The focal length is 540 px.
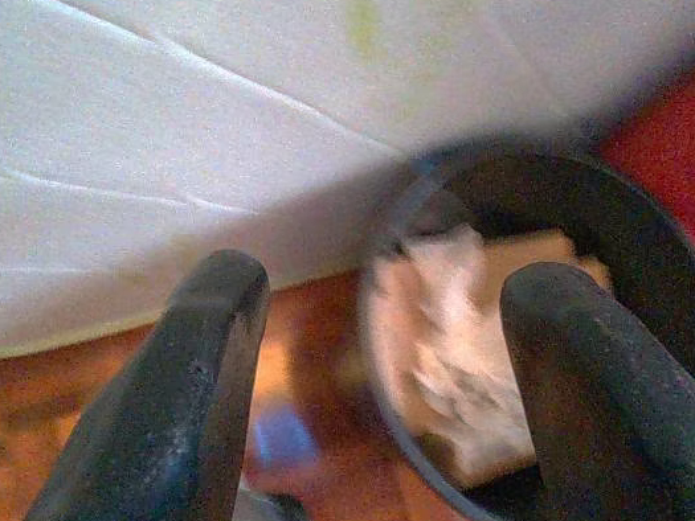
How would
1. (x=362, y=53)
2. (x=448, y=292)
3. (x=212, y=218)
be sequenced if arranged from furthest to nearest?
(x=448, y=292), (x=212, y=218), (x=362, y=53)

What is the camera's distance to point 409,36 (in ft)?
0.85

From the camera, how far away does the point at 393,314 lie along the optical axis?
433 millimetres

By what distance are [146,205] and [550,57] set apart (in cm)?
26.5

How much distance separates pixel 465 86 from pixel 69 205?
240mm

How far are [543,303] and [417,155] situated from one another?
0.32m

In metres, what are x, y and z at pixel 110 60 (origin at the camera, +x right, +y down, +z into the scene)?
(-0.091, -0.077, 0.206)

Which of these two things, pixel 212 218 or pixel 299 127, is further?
pixel 212 218

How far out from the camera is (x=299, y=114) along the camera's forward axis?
0.959 feet

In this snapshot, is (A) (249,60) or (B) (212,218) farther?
(B) (212,218)

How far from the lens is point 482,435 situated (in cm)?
43.9

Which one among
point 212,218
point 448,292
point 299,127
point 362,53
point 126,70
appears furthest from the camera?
point 448,292

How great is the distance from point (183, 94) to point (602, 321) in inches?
8.47

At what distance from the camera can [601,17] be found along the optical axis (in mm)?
309

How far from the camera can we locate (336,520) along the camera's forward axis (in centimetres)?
56.2

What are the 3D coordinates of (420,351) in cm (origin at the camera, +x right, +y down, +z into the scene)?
(5.9, 7.3, 43.7)

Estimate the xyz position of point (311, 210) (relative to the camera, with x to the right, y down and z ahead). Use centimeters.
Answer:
(-2.8, -3.9, 42.9)

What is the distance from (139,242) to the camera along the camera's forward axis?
37.7 centimetres

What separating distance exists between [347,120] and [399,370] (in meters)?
0.21

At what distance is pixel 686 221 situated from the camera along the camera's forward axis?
0.41 meters

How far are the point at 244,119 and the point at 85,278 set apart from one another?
212mm

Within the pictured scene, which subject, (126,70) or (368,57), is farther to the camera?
(368,57)

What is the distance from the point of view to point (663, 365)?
0.07 metres
